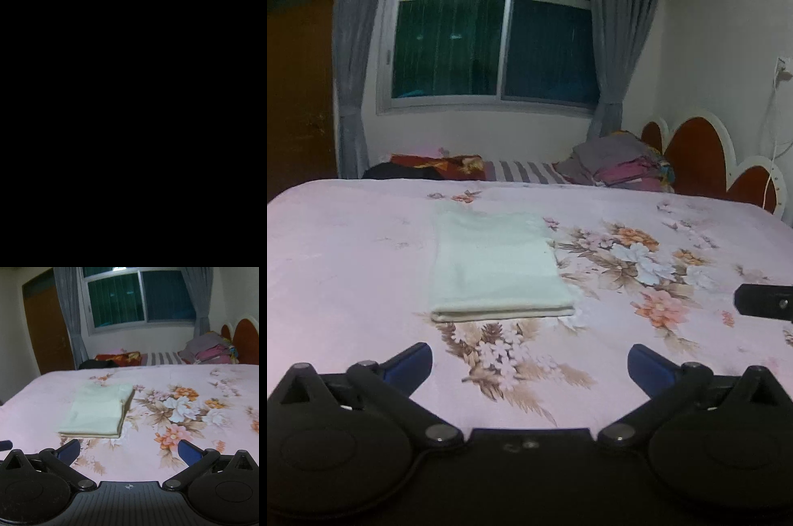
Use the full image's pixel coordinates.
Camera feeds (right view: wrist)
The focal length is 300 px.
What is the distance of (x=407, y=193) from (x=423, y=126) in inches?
56.96

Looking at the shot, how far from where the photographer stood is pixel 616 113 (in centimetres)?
192.3

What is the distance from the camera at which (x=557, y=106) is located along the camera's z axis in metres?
1.923

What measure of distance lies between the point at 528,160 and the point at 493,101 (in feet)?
1.654

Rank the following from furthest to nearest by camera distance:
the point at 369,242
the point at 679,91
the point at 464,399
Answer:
the point at 679,91
the point at 369,242
the point at 464,399

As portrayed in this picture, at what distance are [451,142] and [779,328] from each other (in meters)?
2.052

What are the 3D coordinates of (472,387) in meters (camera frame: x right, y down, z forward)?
(-0.045, 0.097, 0.219)

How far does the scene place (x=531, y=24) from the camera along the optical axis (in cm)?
159.5

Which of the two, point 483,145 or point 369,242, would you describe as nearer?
point 369,242

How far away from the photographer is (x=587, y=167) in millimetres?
1710

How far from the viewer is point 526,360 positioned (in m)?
0.246

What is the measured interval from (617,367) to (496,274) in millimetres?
152

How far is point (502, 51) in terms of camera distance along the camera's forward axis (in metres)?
1.679

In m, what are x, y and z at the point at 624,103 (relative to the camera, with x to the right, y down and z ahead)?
(0.694, -1.185, 1.919)

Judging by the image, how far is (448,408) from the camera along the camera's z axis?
7.90 inches

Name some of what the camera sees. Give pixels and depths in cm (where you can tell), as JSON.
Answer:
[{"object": "red patterned cloth", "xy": [441, 163]}, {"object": "window", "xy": [494, 52]}, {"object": "pink floral bed sheet", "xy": [335, 263], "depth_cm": 40.6}, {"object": "red scalloped headboard", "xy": [695, 158], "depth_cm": 146.5}, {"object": "striped cloth", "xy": [521, 172], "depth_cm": 182.6}, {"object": "small cream-white garment", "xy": [494, 267], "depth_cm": 32.2}]

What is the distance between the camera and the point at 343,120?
5.005 ft
